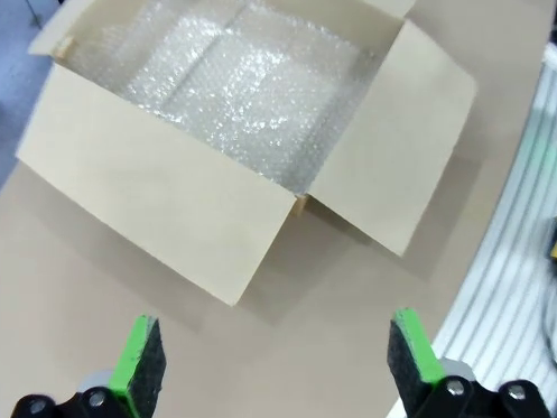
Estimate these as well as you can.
Operator: Estimate the camera's range to the box near (249, 103). Answer in mm. Answer in JSON.
Robot: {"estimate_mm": 509}
Operator: Depth estimate for the surface at (447, 179), please. Answer in mm. Answer in JSON.
Robot: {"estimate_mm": 495}
Operator: depth of the surface at (160, 163)
Answer in mm. Answer in JSON.
Robot: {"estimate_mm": 402}
Operator: Along the viewing direction, how far away is the surface at (316, 43) in mm? Answer in JSON.
Robot: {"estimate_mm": 532}
Operator: does the surface at (169, 262) sit further than 700 mm away from the lens
Answer in JSON.
Robot: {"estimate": false}
